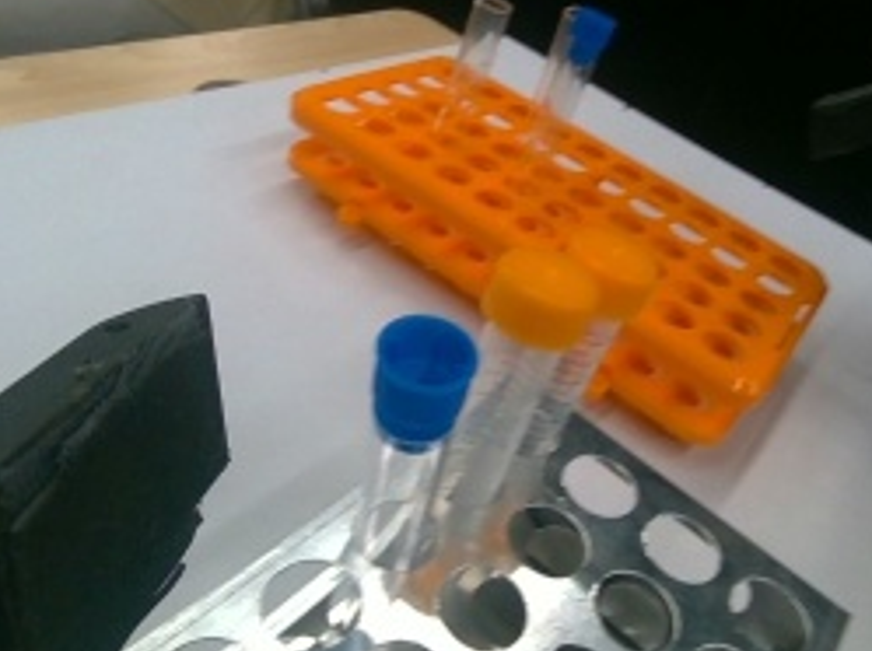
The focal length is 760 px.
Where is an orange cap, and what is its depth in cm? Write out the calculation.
Pixel: (537, 302)
Edges: (495, 274), (589, 321)
Size in the image = √((589 - 495)² + (321 - 274)²) = 105 px
Physical size ≈ 2.0 cm
Distance from the camera = focal length · physical size / size in the image = 760 · 2.0 / 105 = 14.5 cm
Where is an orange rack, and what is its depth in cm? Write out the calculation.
Pixel: (418, 159)
Edges: (298, 91), (778, 373)
Size in the image = √((778 - 298)² + (373 - 91)²) = 557 px
Physical size ≈ 24.3 cm
Distance from the camera = focal length · physical size / size in the image = 760 · 24.3 / 557 = 33.2 cm
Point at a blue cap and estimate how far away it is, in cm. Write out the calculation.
Pixel: (425, 348)
Edges: (418, 438), (432, 317)
Size in the image = √((432 - 418)² + (438 - 317)²) = 122 px
Physical size ≈ 2.0 cm
Distance from the camera = focal length · physical size / size in the image = 760 · 2.0 / 122 = 12.5 cm
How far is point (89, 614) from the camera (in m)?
0.068
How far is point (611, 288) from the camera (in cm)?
15.7
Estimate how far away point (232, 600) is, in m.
0.138
